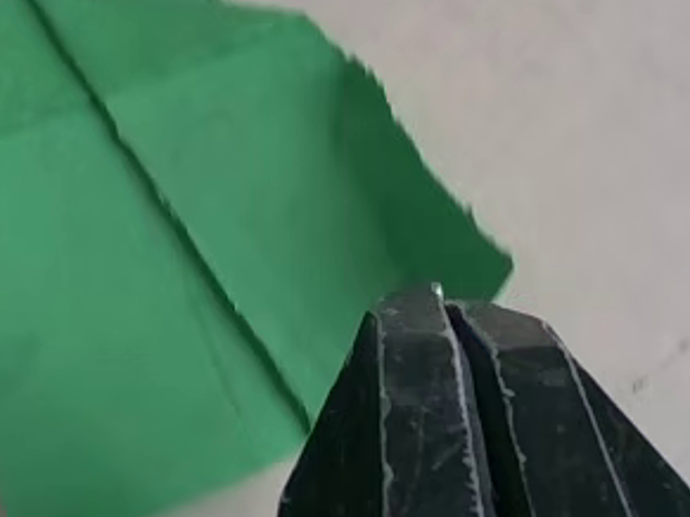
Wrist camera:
Give a pixel on any paper, and its distance along the optical axis in cm.
<152, 290>, 14.5 cm
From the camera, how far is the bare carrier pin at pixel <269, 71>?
I don't see a bare carrier pin.
